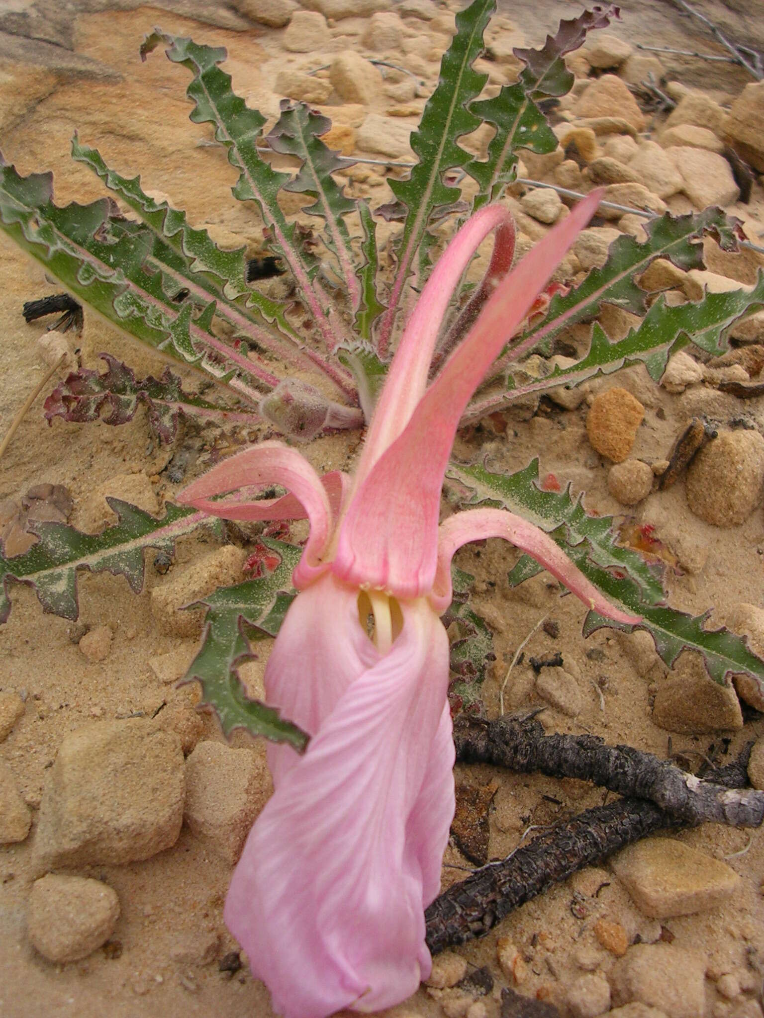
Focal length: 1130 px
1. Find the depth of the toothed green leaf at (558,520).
21.9 cm
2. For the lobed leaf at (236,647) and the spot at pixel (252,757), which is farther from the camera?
the spot at pixel (252,757)
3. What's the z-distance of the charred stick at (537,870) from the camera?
17.9 cm
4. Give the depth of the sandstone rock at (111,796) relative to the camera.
17.8 cm
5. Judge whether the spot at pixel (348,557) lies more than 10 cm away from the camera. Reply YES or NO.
YES
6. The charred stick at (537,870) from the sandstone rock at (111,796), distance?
6.8 cm
